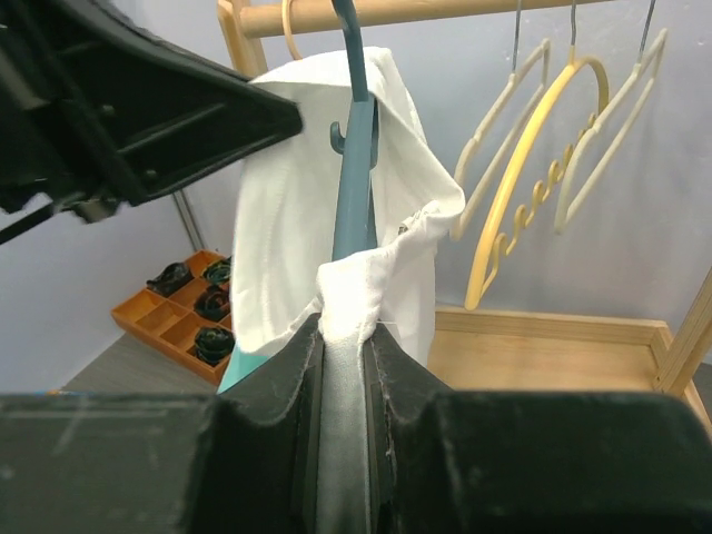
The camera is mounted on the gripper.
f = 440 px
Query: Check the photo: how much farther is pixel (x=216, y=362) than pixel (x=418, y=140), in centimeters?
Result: 58.4 cm
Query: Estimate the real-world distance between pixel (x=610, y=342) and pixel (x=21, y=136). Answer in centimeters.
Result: 83.0 cm
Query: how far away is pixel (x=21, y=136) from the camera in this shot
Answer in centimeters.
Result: 15.7 cm
